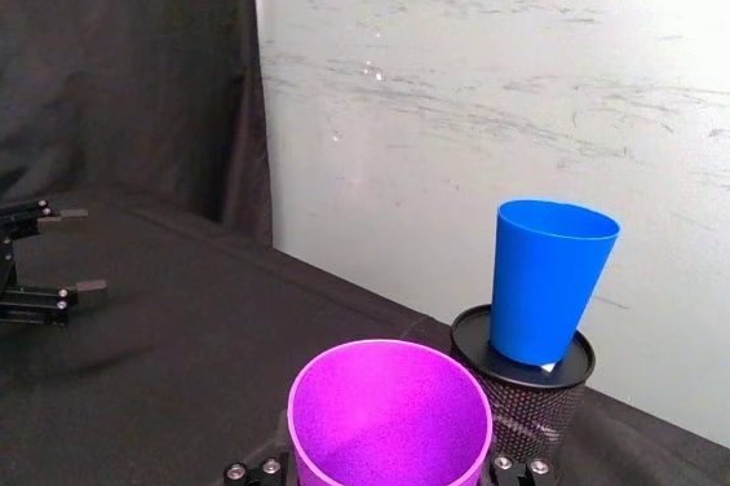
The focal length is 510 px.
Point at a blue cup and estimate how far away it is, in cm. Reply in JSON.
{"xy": [554, 246], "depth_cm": 24.7}
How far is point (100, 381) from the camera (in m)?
0.396
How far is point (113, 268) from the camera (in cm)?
56.5
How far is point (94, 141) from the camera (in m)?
0.779
